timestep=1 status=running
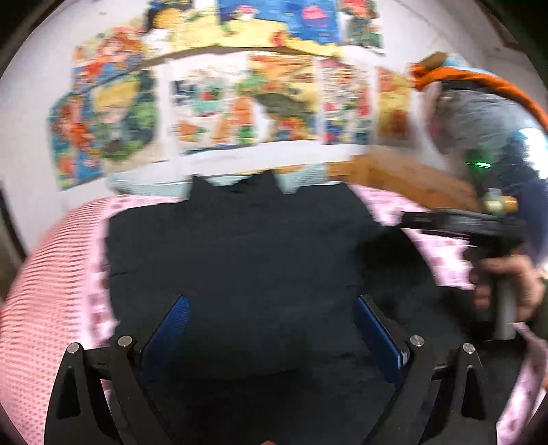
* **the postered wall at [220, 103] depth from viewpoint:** 596 millimeters
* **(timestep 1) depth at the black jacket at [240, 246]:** 288 millimeters
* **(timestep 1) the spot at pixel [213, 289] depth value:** 235 millimeters
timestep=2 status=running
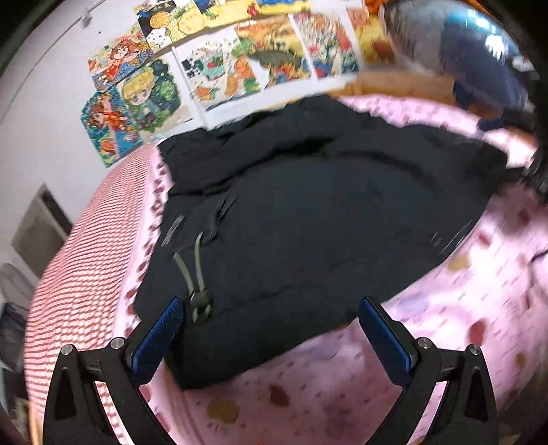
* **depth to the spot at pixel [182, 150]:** 412 millimeters
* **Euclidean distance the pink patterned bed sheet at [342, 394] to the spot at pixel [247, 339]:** 65 millimeters
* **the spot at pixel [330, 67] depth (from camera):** 736 millimeters
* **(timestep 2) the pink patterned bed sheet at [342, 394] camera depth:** 91 millimeters
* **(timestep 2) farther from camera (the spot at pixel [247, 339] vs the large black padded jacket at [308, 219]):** the large black padded jacket at [308, 219]
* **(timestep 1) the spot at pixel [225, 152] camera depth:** 695 millimeters
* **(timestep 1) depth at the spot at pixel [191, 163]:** 676 millimeters
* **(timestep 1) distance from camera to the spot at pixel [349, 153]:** 836 millimeters
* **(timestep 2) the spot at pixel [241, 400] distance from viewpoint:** 101 millimeters
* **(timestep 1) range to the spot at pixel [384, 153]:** 717 millimeters
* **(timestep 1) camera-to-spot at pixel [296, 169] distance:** 735 millimeters
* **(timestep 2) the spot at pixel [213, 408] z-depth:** 98 millimeters
